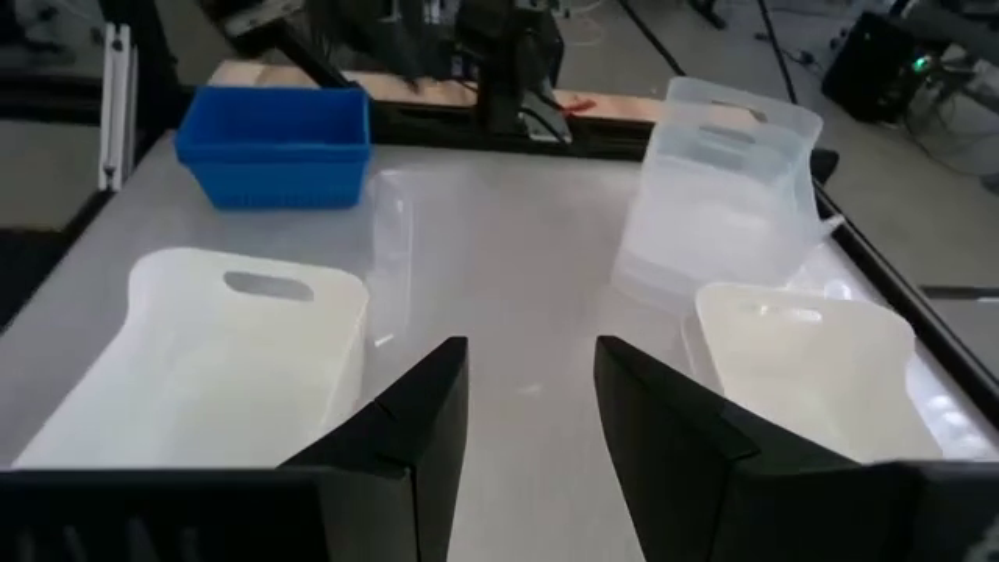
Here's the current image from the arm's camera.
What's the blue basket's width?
approx. 14.7 centimeters
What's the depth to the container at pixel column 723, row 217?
approx. 37.5 centimeters
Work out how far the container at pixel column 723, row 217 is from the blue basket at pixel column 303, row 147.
approx. 33.4 centimeters
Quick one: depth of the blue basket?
approx. 41.5 centimeters
